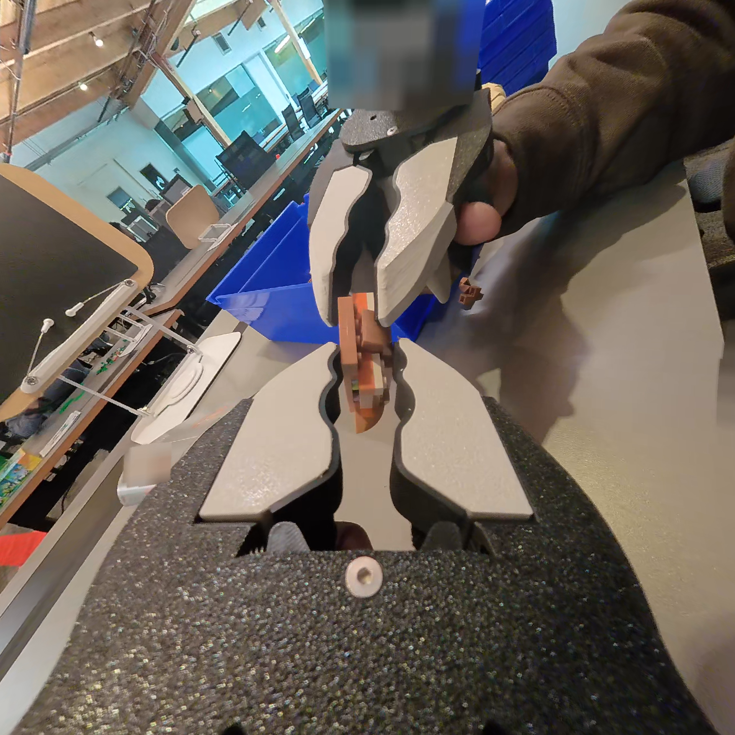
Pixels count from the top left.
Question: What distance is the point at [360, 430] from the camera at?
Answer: 145 millimetres

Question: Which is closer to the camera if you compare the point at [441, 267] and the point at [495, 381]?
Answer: the point at [441, 267]

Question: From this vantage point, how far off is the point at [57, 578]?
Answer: 394 millimetres

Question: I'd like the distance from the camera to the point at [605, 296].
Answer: 219 millimetres

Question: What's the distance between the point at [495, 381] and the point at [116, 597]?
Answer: 224 millimetres

